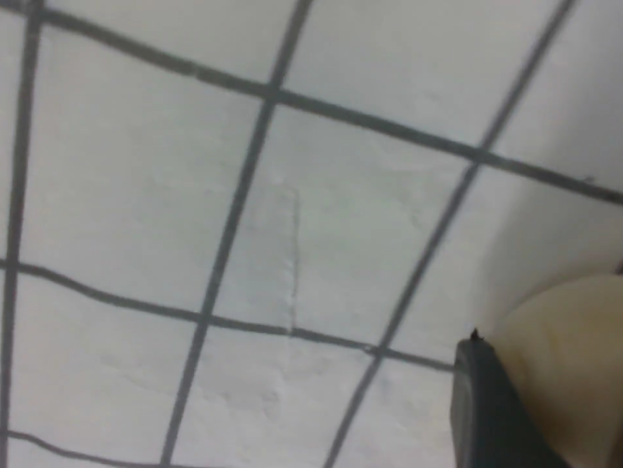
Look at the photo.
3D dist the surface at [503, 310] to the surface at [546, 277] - 1.2 cm.
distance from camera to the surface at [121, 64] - 10.2 cm.
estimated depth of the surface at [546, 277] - 12.6 cm.
